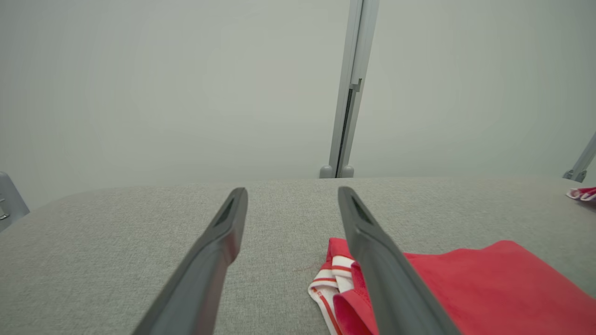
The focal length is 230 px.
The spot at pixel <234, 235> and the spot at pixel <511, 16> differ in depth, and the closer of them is the spot at pixel <234, 235>.
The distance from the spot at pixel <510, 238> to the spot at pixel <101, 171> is nine hundred thirty-two millimetres.
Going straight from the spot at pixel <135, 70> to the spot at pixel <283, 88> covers three hundred seventy-one millimetres.
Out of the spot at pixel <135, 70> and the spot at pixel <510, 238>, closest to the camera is the spot at pixel <510, 238>.
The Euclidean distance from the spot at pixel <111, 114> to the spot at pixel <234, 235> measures seven hundred twelve millimetres.
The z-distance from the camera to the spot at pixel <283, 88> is six hundred sixteen millimetres.
